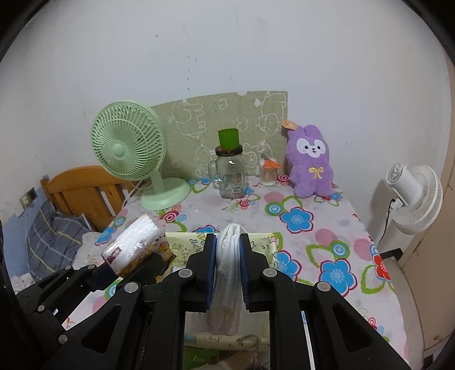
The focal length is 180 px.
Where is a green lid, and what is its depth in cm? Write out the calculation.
Pixel: (228, 136)
Endpoints: (227, 128), (230, 150)
Size in the image = sqrt((230 - 227)^2 + (150 - 128)^2) = 22 px
True size: about 5.5 cm
Depth = focal length * true size / size in the image = 180 * 5.5 / 22 = 45.0 cm
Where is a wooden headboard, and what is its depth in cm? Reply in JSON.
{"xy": [84, 193], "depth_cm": 70.1}
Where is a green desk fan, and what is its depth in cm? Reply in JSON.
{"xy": [128, 136], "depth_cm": 32.9}
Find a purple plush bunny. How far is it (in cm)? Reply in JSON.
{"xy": [307, 150], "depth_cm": 43.8}
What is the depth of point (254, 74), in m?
0.42
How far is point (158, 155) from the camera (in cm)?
39.1
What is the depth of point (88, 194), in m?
0.70
